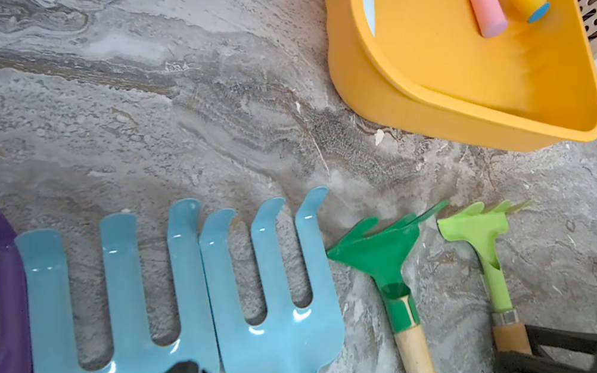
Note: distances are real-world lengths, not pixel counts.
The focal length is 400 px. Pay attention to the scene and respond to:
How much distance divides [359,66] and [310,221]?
8.9cm

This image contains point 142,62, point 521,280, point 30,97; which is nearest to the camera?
point 30,97

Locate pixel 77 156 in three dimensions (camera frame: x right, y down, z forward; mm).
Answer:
(-98, -15, 218)

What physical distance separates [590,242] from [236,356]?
32.4cm

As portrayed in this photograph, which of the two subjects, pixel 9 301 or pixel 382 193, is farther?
pixel 382 193

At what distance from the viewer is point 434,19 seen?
1.075 feet

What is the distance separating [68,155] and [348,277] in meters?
0.152

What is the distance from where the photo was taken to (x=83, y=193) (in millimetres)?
215

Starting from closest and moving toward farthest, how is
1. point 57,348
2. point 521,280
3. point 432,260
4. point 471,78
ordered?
1. point 57,348
2. point 432,260
3. point 521,280
4. point 471,78

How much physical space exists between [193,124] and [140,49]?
0.155 ft

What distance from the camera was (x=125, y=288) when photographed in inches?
8.12

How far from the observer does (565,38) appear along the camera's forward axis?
31.2 cm

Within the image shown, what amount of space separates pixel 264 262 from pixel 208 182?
50 millimetres

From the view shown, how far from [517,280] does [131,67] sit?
0.955ft

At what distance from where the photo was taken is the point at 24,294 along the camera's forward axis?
196 mm

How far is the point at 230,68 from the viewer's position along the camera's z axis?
25.5 cm

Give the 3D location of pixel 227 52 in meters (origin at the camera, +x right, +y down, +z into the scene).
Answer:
(-0.040, -0.078, 0.257)

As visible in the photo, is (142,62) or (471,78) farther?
(471,78)

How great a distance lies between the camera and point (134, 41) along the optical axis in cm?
24.0

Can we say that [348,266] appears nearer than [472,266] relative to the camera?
Yes

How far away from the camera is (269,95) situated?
25.9 cm

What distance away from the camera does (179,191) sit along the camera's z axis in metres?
0.228

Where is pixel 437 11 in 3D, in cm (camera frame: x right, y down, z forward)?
(12.5, -14.8, 33.2)
